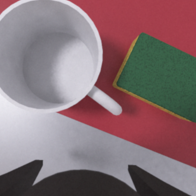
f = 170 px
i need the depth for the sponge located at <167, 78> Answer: 18.2 cm
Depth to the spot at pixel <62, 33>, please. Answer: 19.9 cm
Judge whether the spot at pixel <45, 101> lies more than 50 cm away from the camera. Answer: no
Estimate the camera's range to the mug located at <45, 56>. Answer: 19.9 cm
